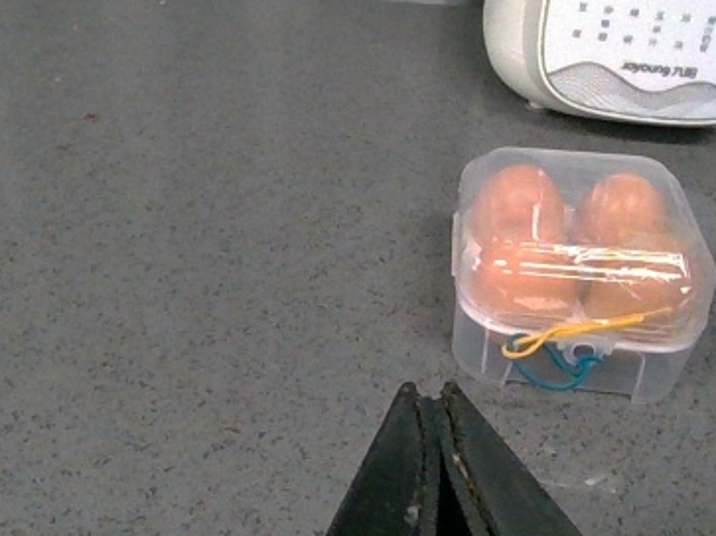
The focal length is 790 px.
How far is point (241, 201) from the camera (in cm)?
43.5
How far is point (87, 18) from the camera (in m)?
0.671
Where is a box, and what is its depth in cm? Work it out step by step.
Location: (580, 259)
Edges: (452, 265), (714, 284)
Apparent span = sqrt((714 - 452)**2 + (284 - 265)**2) = 263 px
Physical span ~ 9.9 cm
Distance = focal length * physical span / apparent span = 790 * 9.9 / 263 = 29.7 cm
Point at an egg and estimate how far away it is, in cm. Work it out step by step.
Location: (626, 205)
Edges: (576, 219), (664, 197)
Apparent span = sqrt((664 - 576)**2 + (219 - 197)**2) = 91 px
Physical span ~ 3.8 cm
Distance = focal length * physical span / apparent span = 790 * 3.8 / 91 = 33.0 cm
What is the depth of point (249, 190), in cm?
44.6
